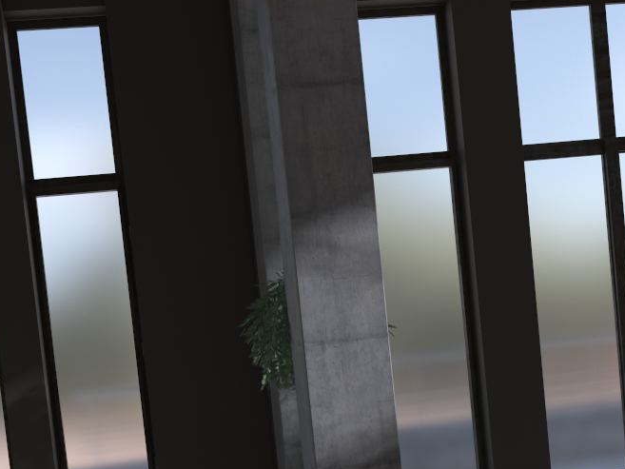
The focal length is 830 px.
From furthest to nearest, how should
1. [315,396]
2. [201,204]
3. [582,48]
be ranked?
[582,48] > [201,204] > [315,396]

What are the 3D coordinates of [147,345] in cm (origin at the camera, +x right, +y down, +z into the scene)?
(-123, 82, 616)

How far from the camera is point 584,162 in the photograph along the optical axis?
24.9ft

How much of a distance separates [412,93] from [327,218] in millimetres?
2869

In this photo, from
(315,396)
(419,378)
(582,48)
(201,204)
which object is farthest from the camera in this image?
(582,48)

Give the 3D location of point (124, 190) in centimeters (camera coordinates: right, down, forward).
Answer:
(-147, -34, 656)

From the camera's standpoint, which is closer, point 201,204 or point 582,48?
point 201,204

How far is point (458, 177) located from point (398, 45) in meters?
1.20

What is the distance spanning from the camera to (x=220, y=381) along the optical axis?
623cm

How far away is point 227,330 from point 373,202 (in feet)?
6.37

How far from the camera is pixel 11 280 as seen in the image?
603 centimetres

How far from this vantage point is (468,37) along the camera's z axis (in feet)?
24.0

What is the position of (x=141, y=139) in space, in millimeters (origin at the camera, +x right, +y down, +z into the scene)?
(-1280, -703, 6354)

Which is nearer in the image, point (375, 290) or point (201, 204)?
point (375, 290)

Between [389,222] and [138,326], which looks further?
[389,222]

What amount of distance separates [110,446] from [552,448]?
12.4 feet

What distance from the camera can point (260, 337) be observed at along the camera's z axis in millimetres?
5309

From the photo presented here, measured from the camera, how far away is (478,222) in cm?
712

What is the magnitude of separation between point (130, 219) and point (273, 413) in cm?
180

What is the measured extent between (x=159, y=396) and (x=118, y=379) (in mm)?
464

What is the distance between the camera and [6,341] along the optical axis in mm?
5961

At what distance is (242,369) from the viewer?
247 inches

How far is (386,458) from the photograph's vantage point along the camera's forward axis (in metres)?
4.70
